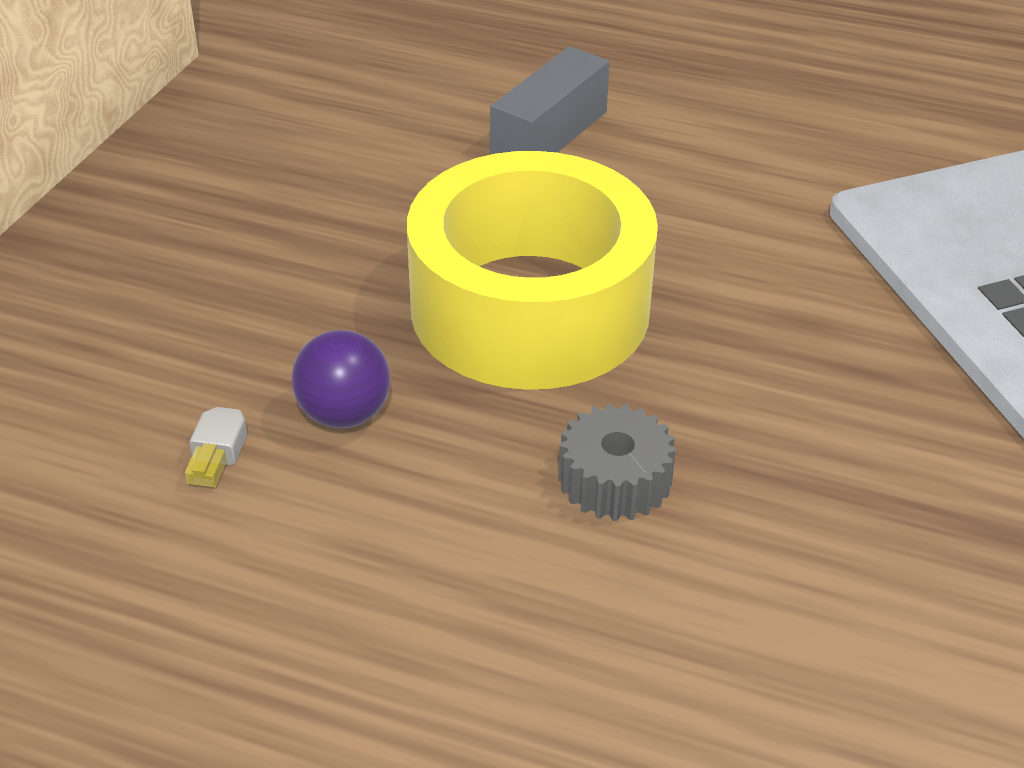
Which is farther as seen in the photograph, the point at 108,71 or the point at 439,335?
the point at 108,71

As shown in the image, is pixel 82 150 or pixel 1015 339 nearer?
pixel 1015 339

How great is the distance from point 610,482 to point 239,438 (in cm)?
15.0

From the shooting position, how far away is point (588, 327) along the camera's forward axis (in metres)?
0.623

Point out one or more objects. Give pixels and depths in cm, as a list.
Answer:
- block (551, 104): 74.4 cm
- ball (340, 379): 59.5 cm

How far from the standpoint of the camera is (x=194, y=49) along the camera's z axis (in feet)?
2.724

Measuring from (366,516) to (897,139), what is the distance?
36.6 centimetres

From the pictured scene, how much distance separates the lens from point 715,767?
505 millimetres

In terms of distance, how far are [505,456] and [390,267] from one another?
0.436ft

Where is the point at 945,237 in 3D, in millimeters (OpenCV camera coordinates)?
(200, -68, 700)

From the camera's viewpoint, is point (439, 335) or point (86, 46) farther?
point (86, 46)

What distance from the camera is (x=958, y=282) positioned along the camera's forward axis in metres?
0.676

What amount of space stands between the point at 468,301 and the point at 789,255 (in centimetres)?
17.6

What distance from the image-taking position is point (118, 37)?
0.761 meters

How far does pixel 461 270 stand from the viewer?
0.622m

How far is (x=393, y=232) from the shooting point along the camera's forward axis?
71.9 cm

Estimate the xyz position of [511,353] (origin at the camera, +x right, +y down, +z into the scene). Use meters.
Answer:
(0.000, -0.013, 0.627)

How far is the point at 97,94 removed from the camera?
2.485 feet
